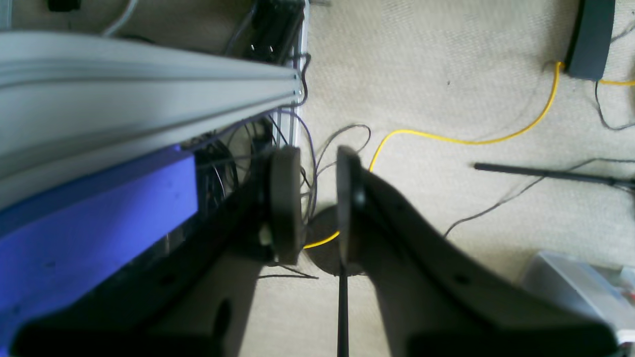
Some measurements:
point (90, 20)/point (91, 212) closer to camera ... Point (91, 212)
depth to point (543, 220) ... 72.1cm
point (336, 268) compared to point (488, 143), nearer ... Point (488, 143)
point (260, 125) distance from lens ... 69.3cm
